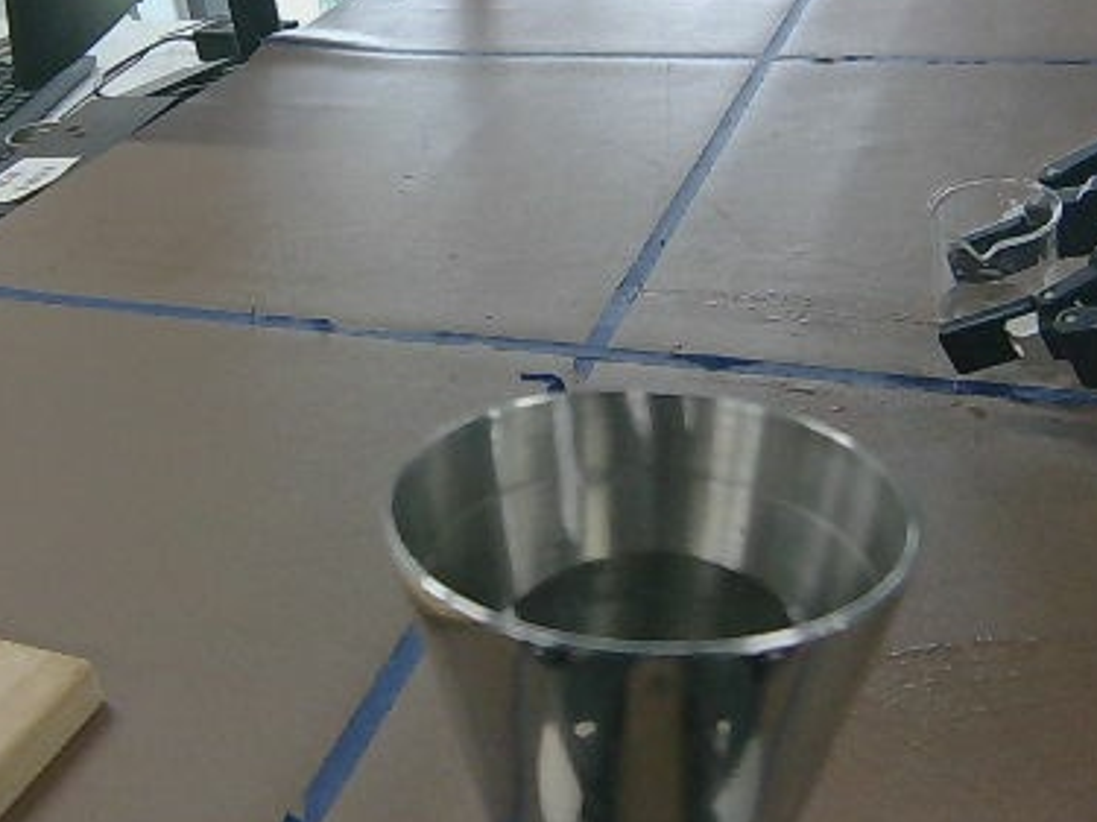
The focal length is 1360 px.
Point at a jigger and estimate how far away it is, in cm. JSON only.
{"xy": [656, 580], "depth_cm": 20.5}
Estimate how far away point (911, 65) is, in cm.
89.1
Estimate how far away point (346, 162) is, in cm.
84.5
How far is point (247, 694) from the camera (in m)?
0.433
